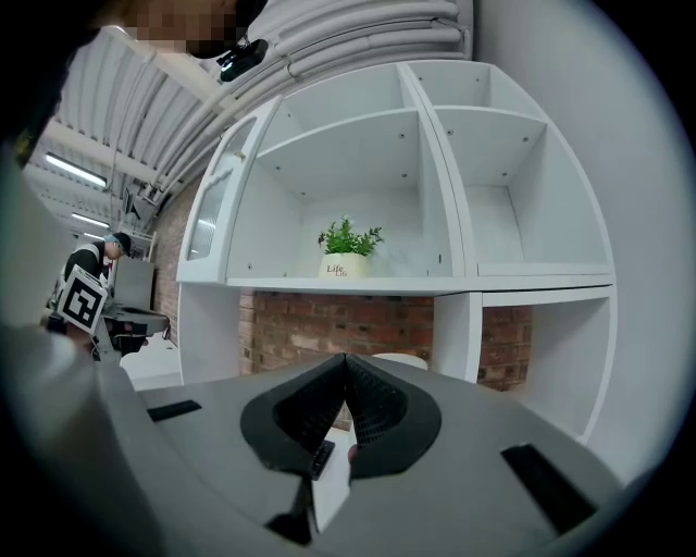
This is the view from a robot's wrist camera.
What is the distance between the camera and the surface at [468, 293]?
Around 16.1 cm
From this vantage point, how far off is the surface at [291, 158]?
Around 34.5 cm
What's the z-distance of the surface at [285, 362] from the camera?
Around 56.1 cm
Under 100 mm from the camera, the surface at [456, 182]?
Nope
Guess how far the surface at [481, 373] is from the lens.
Around 34.4 cm
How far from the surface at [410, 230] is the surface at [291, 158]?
Around 35.8 cm
